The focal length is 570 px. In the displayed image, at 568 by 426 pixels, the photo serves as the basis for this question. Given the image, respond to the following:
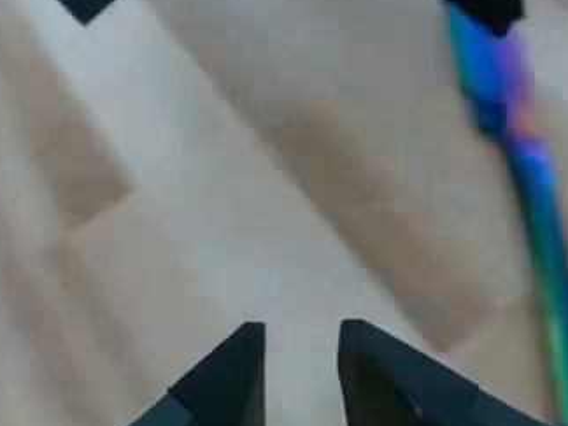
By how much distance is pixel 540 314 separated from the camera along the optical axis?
0.564 ft

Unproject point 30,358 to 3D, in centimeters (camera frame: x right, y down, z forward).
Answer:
(-8.7, 5.0, 18.7)

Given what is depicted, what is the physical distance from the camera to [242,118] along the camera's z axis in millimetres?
217

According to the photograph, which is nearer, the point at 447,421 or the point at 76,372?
the point at 447,421

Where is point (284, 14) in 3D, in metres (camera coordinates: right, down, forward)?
(0.000, -0.080, 0.235)

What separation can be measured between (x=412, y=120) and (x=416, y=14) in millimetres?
48

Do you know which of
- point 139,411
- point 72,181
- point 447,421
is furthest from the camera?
point 72,181

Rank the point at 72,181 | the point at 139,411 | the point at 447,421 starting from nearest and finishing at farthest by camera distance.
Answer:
the point at 447,421
the point at 139,411
the point at 72,181

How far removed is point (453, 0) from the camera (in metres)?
0.161

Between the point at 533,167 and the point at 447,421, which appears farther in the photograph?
the point at 533,167

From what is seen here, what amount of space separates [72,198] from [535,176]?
163mm

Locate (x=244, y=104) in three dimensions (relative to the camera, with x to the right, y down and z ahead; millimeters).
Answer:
(-15, -41, 219)

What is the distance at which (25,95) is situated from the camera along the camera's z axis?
0.237 m

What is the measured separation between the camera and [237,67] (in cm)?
22.8

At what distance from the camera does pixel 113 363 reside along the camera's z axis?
0.182 meters

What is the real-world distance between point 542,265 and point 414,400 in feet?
0.407

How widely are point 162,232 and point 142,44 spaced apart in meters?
0.088

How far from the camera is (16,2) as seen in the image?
0.858ft

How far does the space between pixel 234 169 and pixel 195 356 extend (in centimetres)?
6.9

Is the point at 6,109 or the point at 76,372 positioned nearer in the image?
the point at 76,372

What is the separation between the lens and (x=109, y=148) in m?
0.220

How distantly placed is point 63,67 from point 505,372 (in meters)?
0.206

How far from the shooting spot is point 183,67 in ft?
0.760
